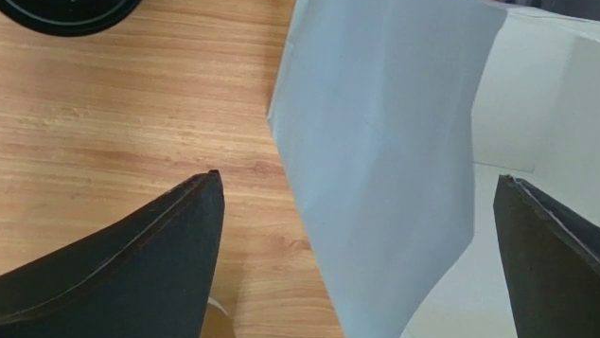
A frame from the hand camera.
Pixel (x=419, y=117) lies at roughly 18 cm from the camera.
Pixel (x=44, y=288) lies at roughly 8 cm from the camera.
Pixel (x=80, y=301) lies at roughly 8 cm from the camera.
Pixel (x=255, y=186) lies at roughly 43 cm from the camera.
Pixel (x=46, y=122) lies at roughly 39 cm from the camera.
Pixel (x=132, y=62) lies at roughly 38 cm from the camera.
